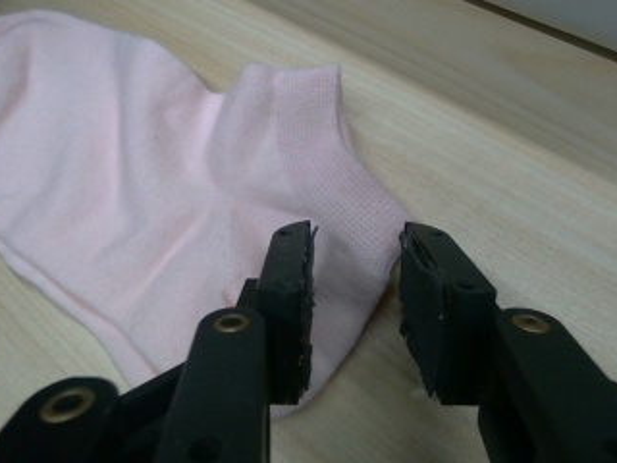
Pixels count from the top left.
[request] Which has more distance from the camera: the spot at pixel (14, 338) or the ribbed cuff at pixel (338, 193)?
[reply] spot at pixel (14, 338)
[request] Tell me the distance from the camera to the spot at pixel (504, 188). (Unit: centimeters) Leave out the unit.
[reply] 12.2
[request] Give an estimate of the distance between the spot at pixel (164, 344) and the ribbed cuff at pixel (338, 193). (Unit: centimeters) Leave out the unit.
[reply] 5.2
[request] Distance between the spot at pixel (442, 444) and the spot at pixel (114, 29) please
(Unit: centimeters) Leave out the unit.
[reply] 18.7
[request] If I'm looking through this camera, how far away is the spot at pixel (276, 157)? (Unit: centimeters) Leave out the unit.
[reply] 10.5
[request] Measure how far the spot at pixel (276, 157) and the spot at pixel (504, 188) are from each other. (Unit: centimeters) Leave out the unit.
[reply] 6.8
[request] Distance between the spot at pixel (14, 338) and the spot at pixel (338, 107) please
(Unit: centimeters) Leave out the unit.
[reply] 11.5
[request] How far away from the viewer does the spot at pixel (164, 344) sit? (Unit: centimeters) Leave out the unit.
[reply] 9.5
